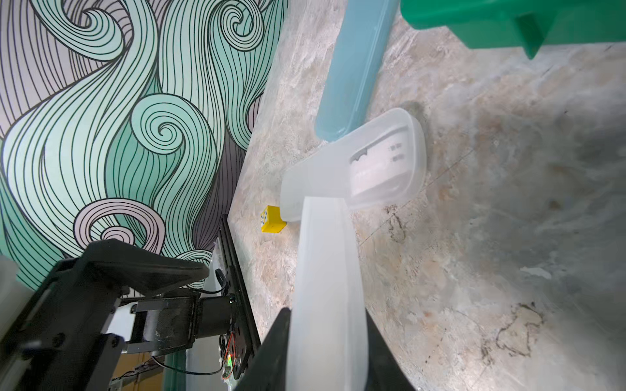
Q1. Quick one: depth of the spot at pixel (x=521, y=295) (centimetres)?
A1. 11.2 cm

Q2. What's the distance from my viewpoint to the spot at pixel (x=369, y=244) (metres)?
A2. 0.191 m

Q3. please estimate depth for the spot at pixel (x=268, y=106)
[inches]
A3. 19.7 in

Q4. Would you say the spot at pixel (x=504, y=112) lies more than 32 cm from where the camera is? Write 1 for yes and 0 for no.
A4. 0

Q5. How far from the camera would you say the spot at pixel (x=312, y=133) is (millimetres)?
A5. 315 mm

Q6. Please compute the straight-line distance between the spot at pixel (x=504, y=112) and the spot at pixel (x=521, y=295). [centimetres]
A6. 9.5 cm

